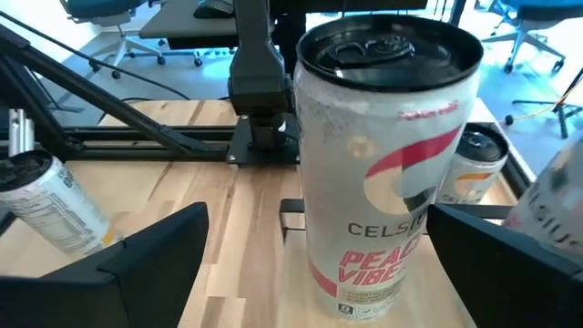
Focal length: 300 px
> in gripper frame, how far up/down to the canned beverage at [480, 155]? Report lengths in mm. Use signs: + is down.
29
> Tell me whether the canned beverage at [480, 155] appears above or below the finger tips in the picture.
above
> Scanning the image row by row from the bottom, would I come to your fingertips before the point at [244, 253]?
no
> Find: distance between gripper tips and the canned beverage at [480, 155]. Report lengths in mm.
216
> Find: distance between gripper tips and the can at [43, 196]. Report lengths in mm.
300
